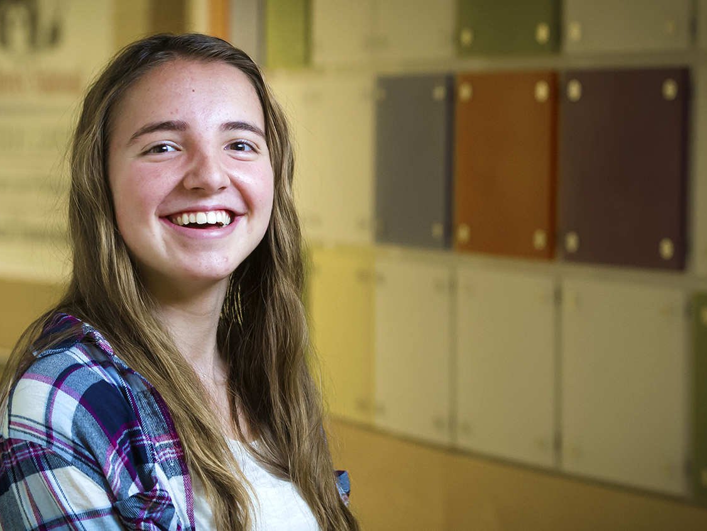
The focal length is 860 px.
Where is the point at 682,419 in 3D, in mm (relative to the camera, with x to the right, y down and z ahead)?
(1111, 520, 2911)

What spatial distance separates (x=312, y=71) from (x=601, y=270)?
5.28ft

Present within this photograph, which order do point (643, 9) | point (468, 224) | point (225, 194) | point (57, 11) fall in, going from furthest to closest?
1. point (57, 11)
2. point (468, 224)
3. point (643, 9)
4. point (225, 194)

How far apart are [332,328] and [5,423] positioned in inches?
115

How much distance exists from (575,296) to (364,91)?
127cm

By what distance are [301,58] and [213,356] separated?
269 centimetres

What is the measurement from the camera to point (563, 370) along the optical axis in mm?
3177

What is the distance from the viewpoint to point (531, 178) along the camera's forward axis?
3.21 meters

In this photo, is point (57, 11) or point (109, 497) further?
point (57, 11)

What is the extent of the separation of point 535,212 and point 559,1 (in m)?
0.77

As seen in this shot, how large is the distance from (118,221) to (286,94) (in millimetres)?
2847

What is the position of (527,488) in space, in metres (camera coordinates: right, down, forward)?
(0.67, 0.86, 3.30)

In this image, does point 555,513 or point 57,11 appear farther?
point 57,11

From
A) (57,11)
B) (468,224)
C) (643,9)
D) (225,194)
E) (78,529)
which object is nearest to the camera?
(78,529)

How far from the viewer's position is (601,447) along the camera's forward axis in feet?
10.2

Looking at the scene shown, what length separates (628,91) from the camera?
2.94 meters

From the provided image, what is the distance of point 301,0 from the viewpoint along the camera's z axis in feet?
12.7

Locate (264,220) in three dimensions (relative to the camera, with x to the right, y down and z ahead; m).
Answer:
(-0.14, -0.07, 1.31)

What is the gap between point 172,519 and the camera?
3.41 ft

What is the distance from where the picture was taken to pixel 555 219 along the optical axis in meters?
3.20

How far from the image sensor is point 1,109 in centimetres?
487

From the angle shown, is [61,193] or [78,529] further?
[61,193]

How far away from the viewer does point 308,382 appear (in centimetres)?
153
